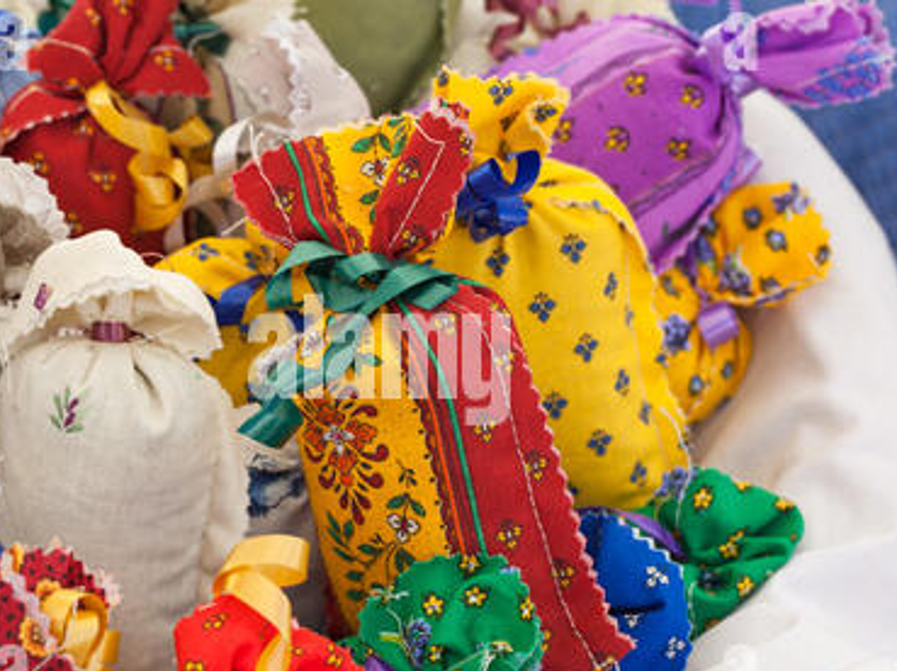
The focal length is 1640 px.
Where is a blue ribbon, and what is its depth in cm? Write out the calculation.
Location: (497, 198)
Endpoints: (470, 232), (538, 154)
Span in the image = sqrt((538 - 470)**2 + (232 - 154)**2) = 103 px
True span ~ 2.8 cm
Depth = focal length * true span / span in the image = 1640 * 2.8 / 103 = 44.6 cm
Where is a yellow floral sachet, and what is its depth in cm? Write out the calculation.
Location: (565, 290)
Endpoints: (482, 81), (647, 499)
Span in the image = sqrt((647 - 482)**2 + (499 - 81)**2) = 449 px
True span ~ 12.8 cm
Depth = focal length * true span / span in the image = 1640 * 12.8 / 449 = 46.8 cm
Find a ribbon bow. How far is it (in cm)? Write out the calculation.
Location: (339, 297)
Endpoints: (241, 431), (390, 258)
Span in the image = sqrt((390 - 241)**2 + (431 - 258)**2) = 228 px
True span ~ 5.8 cm
Depth = focal length * true span / span in the image = 1640 * 5.8 / 228 = 41.7 cm
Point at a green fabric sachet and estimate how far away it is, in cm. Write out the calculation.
Location: (728, 540)
Endpoints: (708, 628), (737, 482)
Span in the image = sqrt((737 - 708)**2 + (628 - 482)**2) = 149 px
True span ~ 4.4 cm
Depth = focal length * true span / span in the image = 1640 * 4.4 / 149 = 48.4 cm
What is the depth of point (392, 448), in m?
0.421
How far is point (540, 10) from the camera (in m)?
0.589
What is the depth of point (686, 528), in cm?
48.4
